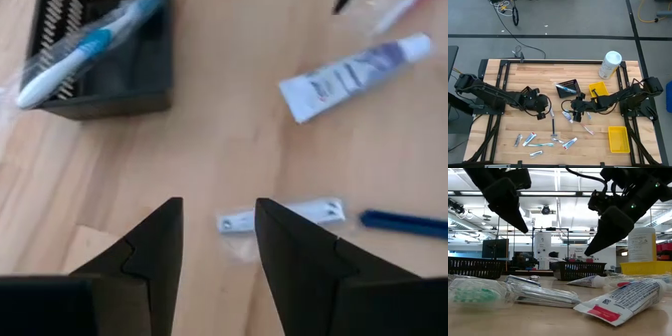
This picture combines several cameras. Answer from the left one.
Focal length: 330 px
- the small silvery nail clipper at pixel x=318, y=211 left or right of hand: right
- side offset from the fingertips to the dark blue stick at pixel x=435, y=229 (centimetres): right: 14
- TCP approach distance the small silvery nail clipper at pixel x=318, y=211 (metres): 0.08
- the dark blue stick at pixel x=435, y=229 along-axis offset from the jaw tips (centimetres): 7
